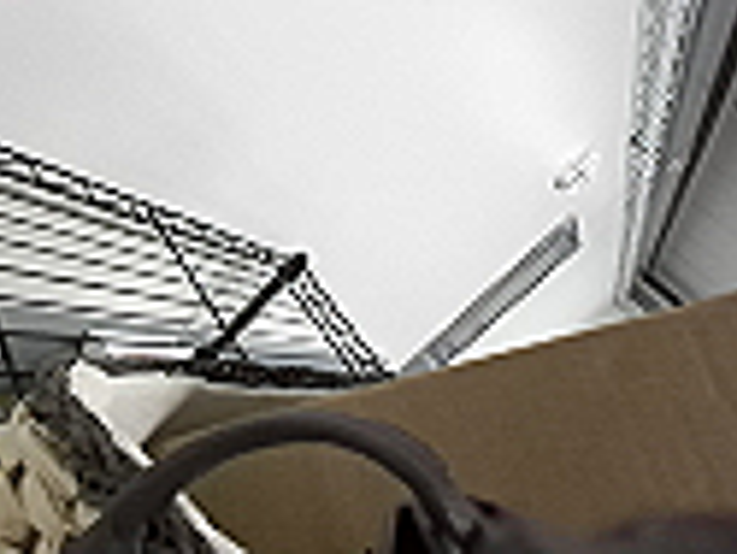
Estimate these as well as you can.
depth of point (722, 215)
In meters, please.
2.676
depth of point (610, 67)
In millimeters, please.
1171
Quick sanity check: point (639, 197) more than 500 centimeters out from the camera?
no
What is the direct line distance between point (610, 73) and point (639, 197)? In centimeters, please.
101.8
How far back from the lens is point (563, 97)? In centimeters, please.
113.8
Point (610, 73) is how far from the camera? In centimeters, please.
119.0
